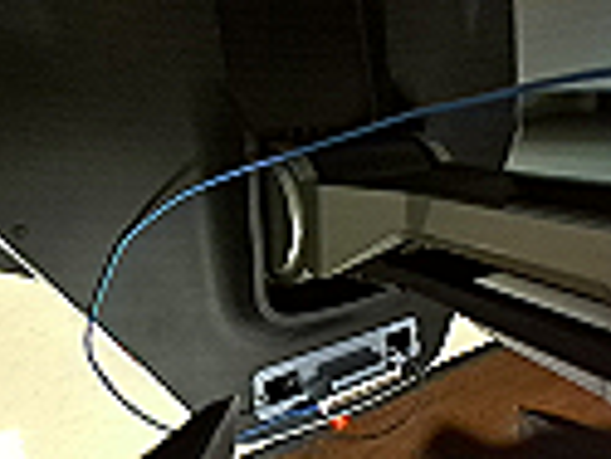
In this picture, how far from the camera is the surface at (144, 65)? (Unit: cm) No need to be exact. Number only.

37

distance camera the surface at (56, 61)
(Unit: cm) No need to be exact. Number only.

35

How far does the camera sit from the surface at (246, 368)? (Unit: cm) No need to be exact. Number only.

45

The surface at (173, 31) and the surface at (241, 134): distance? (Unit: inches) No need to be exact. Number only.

4

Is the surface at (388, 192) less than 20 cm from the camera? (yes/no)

No.

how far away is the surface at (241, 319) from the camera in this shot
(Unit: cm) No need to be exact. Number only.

43

